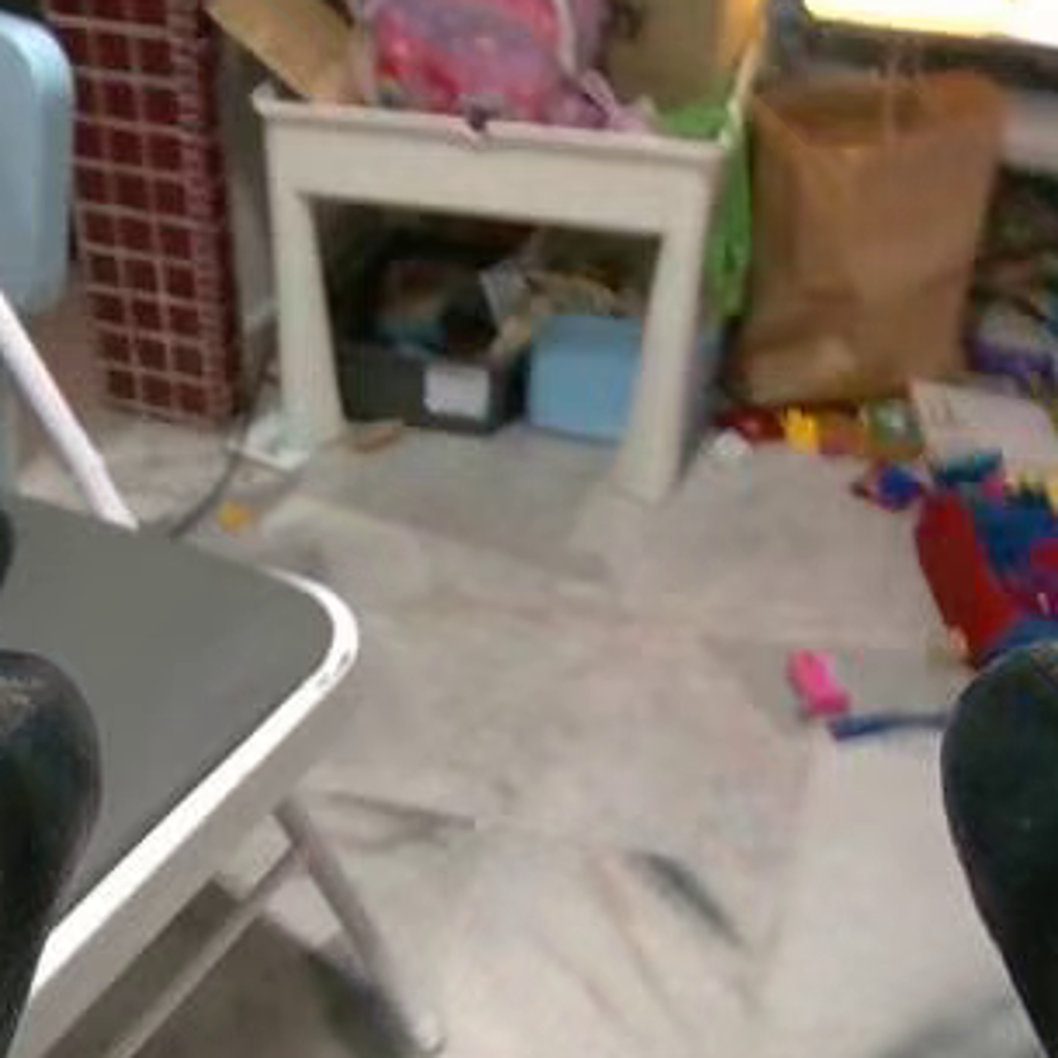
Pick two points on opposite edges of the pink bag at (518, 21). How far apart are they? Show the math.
True size ≈ 24.3 cm
Edges: (364, 12), (603, 27)
Size in the image = √((603 - 364)² + (27 - 12)²) = 239 px
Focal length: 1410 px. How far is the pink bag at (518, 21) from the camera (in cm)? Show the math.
Distance from the camera = focal length × true size / size in the image = 1410 × 24.3 / 239 = 143.4 cm
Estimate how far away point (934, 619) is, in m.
1.403
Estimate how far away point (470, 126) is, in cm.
137.2
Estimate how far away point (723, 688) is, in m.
1.328
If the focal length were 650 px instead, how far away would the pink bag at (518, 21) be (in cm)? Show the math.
Distance from the camera = focal length × true size / size in the image = 650 × 24.3 / 239 = 66.1 cm
